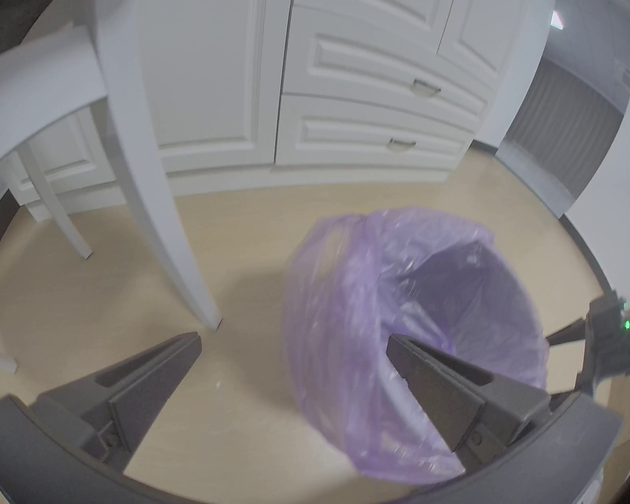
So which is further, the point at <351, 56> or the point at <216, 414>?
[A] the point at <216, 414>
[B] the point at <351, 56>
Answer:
[B] the point at <351, 56>
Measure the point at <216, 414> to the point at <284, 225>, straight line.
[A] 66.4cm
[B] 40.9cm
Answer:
[B] 40.9cm
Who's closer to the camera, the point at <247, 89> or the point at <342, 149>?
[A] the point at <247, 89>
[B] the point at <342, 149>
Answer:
[A] the point at <247, 89>
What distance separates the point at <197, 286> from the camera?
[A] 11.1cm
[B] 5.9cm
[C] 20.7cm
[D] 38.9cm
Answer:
[C] 20.7cm
